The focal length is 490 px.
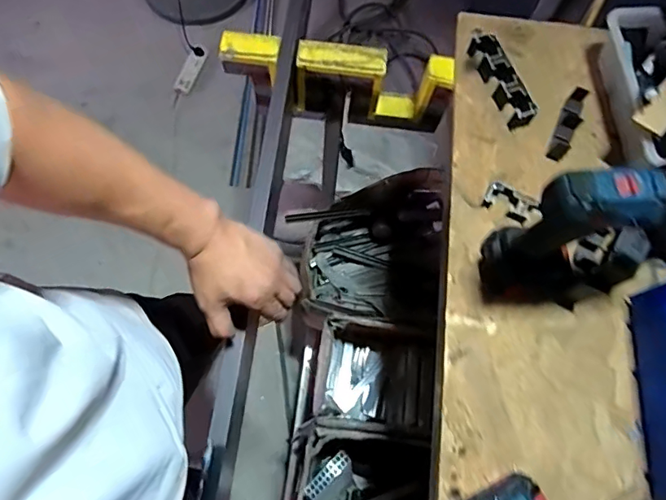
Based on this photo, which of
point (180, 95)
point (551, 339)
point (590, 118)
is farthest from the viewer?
point (180, 95)

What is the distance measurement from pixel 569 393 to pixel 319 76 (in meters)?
0.53

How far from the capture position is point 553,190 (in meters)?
0.42

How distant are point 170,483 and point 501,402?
34.8cm

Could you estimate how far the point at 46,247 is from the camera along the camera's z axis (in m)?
1.41

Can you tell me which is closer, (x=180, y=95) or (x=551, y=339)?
(x=551, y=339)

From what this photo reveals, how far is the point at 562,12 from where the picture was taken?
80.9 cm

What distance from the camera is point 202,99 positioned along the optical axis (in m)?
1.74

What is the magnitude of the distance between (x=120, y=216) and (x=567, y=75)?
0.61 metres

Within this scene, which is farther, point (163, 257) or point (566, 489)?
point (163, 257)

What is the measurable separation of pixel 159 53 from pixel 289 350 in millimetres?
1145

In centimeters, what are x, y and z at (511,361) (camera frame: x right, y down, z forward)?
(20.4, 12.7, 55.7)

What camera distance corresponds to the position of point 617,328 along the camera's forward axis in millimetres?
572

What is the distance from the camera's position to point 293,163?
1398 mm

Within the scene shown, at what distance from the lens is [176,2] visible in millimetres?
1763

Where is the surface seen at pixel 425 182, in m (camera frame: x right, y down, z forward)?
(0.221, -0.161, 1.170)

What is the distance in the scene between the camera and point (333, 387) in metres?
1.07

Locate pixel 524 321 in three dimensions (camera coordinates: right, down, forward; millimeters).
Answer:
(226, 85, 577)

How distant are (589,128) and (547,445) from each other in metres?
0.41

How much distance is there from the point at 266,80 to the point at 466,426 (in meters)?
0.54

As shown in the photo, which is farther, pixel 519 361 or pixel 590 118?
pixel 590 118

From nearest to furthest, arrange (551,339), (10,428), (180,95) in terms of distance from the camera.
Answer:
(10,428) → (551,339) → (180,95)

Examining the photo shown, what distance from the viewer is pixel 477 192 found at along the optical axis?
619 millimetres
